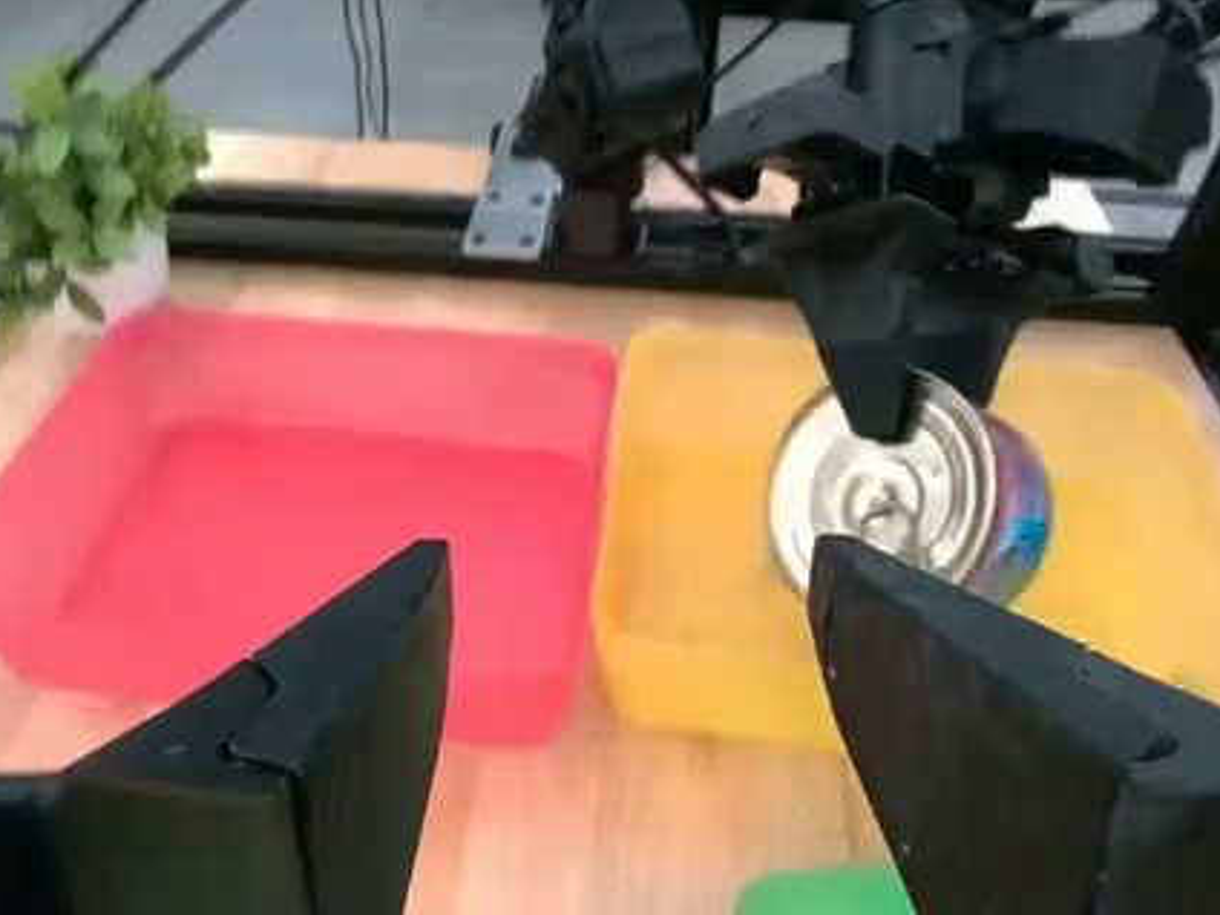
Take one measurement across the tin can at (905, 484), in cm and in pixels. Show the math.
Real size ~ 9.1 cm
Edges: (773, 475), (1048, 495)
Size in pixels = sqrt((1048 - 773)**2 + (495 - 475)**2) = 276 px
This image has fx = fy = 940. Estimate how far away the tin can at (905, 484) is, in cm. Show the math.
Depth = focal length * real size / size in pixels = 940 * 9.1 / 276 = 31.0 cm
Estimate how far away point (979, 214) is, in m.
0.325
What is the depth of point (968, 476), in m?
0.301
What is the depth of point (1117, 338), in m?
0.560
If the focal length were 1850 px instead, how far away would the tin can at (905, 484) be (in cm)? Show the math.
Depth = focal length * real size / size in pixels = 1850 * 9.1 / 276 = 61.0 cm
